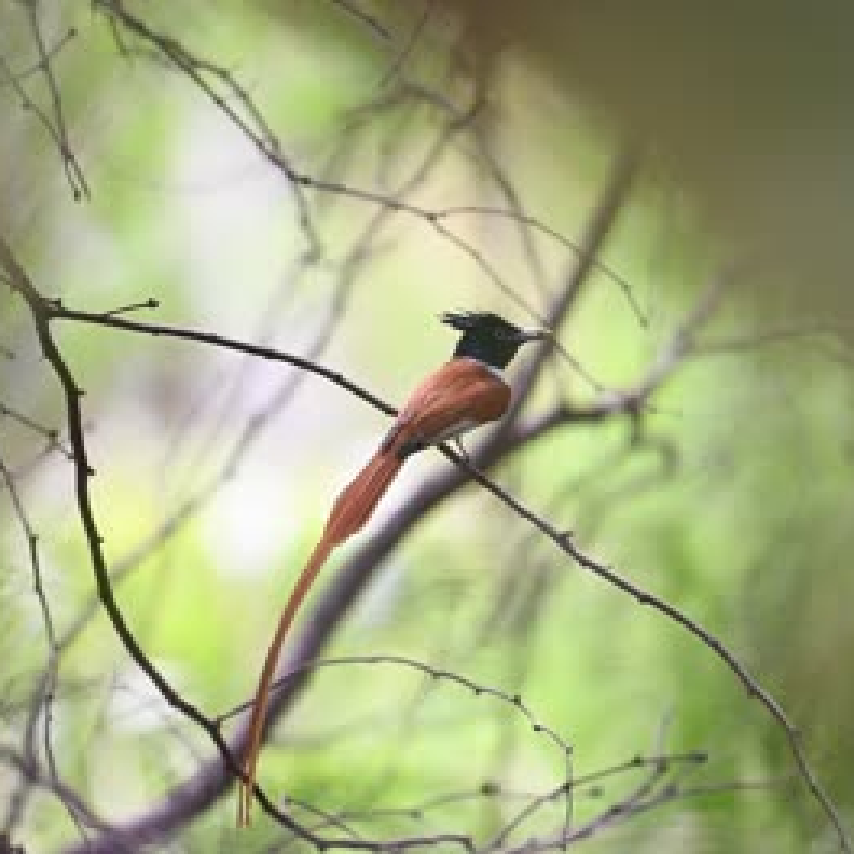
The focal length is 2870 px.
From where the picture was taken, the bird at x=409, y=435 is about 177 cm away.
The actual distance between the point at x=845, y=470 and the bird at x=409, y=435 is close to 29 cm.
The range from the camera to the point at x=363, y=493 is 176 cm.
